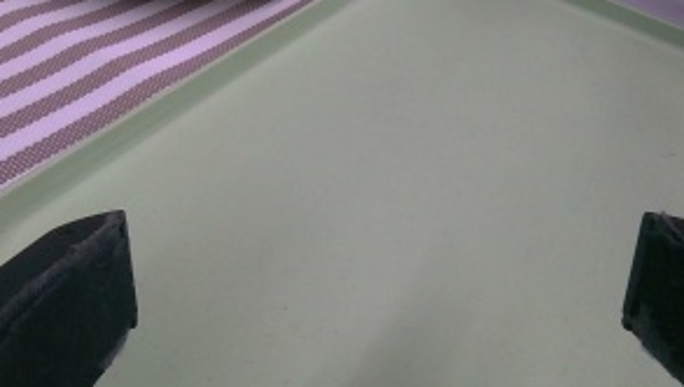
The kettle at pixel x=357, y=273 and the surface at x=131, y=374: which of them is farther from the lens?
not in frame

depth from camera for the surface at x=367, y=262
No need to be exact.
around 19 centimetres

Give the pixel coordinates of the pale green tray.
x=447, y=220

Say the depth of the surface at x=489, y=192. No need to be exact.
around 22 centimetres

